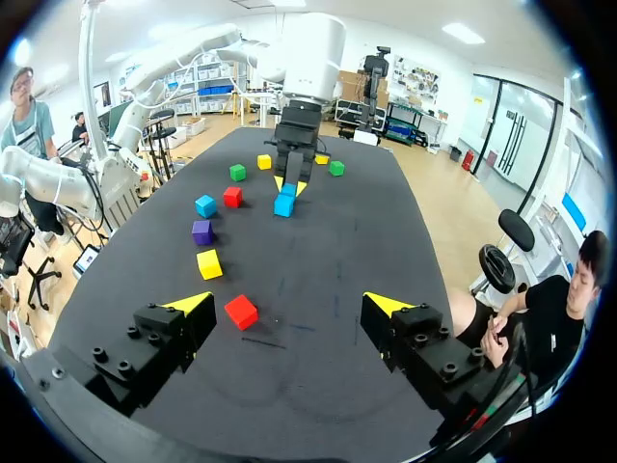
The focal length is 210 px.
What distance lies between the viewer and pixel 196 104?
3501 millimetres

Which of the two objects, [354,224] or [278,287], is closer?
[278,287]

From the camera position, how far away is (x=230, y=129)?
10.138ft

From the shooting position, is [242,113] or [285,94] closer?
[285,94]

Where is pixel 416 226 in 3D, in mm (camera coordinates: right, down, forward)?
(281, 3, 413)

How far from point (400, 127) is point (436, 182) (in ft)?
5.405

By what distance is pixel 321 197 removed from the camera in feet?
1.517

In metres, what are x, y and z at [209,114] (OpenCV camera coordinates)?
(-2.047, -2.637, 4.035)

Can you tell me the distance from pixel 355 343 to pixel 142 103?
973 mm

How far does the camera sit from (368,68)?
179.1 centimetres

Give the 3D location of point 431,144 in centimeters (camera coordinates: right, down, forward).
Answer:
(286.7, -170.5, 336.0)

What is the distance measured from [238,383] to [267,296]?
5.16 inches

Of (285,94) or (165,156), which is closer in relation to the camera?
(285,94)

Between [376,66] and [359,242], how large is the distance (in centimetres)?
249.4

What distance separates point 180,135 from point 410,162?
3.520m

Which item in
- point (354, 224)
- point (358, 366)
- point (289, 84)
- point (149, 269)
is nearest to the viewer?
point (358, 366)

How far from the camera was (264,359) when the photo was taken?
208mm

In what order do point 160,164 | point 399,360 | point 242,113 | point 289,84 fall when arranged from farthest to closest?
point 242,113, point 160,164, point 289,84, point 399,360

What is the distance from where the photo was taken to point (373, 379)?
7.40 inches

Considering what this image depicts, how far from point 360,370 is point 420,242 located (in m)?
0.295

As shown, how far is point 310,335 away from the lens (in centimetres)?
23.6

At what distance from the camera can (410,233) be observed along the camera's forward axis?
1.288 ft

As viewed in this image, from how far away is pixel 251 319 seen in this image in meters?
0.231
